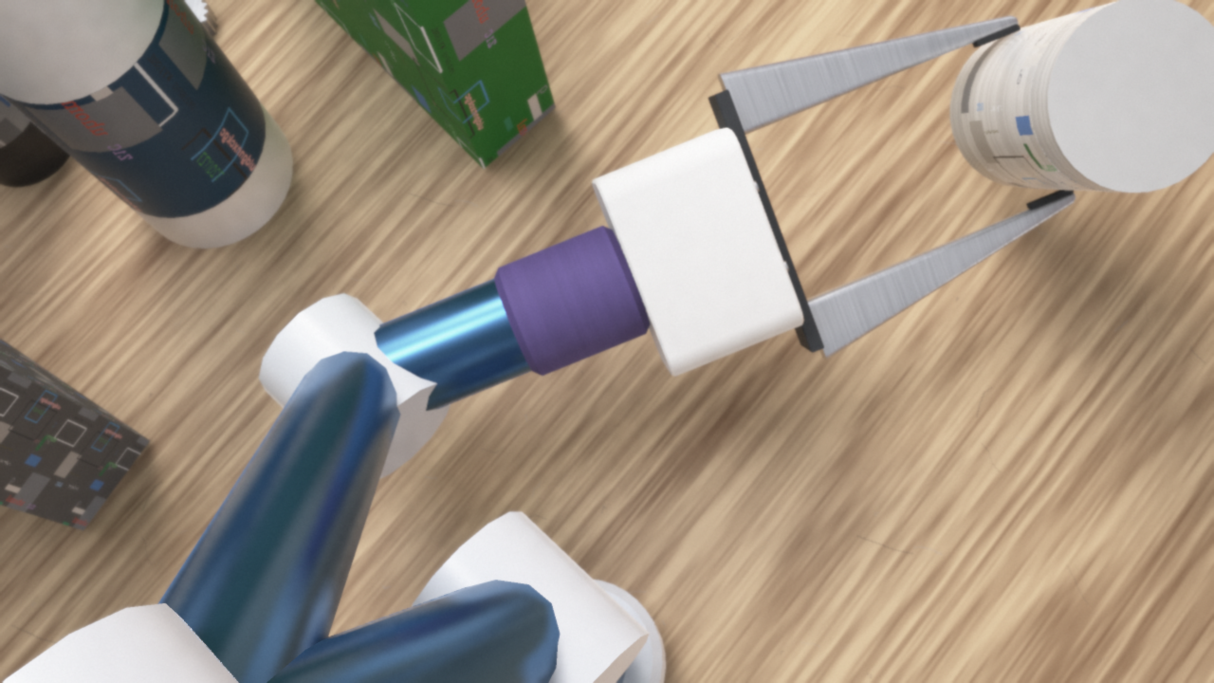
Input: In this picture, how far from the camera is the spot at 1127,268? Write numbers in words.
Output: five hundred eighty millimetres
Input: Compare the depth of the spot at 241,632 and the bottle at 1092,100. Which is farther?
Output: the bottle at 1092,100
Input: hey which is further back, the spot at 1117,600 or the spot at 276,151
Output: the spot at 276,151
Input: Let me know the depth of the spot at 764,301. Write numbers in words.
Output: four hundred sixty-five millimetres
